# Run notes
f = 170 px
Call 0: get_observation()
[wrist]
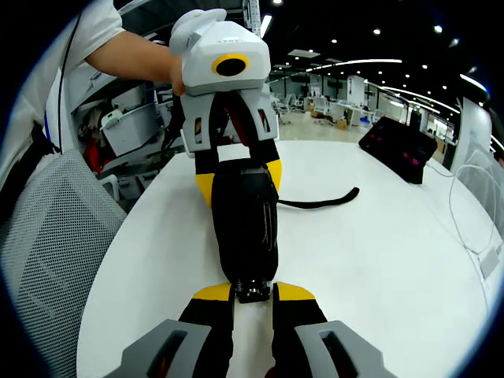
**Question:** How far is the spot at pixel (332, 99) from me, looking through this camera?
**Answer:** 419.9cm

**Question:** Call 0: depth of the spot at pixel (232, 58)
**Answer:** 9.1cm

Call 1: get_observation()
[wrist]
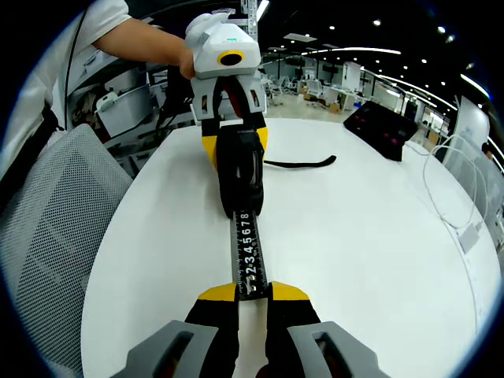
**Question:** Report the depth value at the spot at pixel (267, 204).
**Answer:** 20.3cm

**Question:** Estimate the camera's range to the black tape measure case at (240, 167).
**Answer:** 15.7cm

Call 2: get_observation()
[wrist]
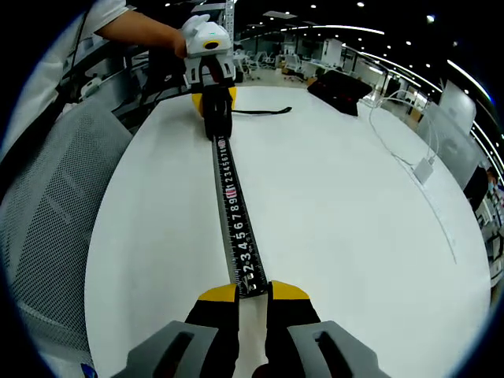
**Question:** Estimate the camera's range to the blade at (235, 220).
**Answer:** 15.7cm

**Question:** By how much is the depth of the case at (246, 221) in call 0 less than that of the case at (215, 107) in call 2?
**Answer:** 11.6cm

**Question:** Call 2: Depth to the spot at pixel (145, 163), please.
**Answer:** 22.2cm

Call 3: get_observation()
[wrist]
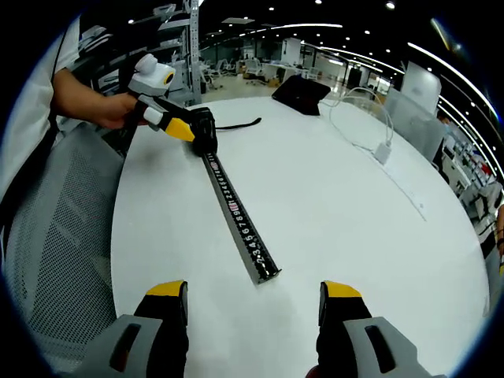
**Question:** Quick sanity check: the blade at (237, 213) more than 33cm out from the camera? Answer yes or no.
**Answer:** No

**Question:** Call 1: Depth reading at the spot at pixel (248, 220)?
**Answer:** 16.5cm

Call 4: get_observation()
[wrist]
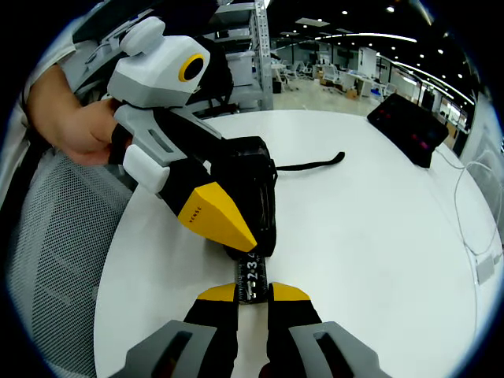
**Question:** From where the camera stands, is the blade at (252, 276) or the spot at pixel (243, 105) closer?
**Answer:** The blade at (252, 276)

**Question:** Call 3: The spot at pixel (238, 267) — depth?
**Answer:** 17.8cm

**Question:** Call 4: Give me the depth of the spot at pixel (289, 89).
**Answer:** 318.7cm

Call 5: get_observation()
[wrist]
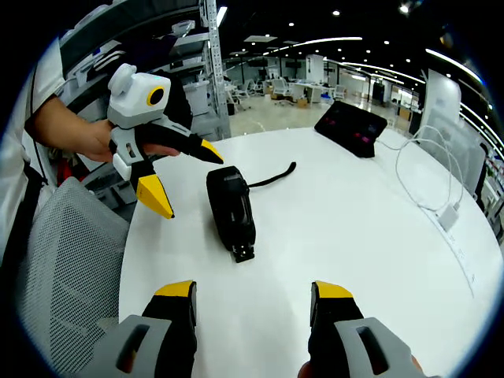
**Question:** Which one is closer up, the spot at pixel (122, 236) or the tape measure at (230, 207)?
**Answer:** The tape measure at (230, 207)

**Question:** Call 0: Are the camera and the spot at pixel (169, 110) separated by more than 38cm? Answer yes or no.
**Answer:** Yes

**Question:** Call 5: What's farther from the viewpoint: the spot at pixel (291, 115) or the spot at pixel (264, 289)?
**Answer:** The spot at pixel (291, 115)

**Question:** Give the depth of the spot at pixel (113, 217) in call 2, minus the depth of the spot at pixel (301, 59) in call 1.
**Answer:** -361.3cm

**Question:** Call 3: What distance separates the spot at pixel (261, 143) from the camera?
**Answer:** 34.2cm

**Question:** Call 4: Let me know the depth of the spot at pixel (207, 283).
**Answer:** 13.5cm

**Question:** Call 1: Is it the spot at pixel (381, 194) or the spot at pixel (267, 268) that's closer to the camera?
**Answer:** The spot at pixel (267, 268)

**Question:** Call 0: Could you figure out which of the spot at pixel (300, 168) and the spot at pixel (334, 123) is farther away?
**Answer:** The spot at pixel (334, 123)

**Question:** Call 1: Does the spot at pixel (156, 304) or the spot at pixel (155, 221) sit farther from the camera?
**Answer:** The spot at pixel (155, 221)

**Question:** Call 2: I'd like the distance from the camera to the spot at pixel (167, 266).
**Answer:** 13.4cm

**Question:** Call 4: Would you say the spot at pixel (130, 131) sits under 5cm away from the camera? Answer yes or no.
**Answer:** No

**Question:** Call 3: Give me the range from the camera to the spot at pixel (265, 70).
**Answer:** 333.7cm

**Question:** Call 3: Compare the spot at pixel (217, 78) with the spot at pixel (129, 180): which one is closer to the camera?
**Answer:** The spot at pixel (129, 180)

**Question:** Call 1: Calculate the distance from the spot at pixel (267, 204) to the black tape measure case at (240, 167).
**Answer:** 6.6cm

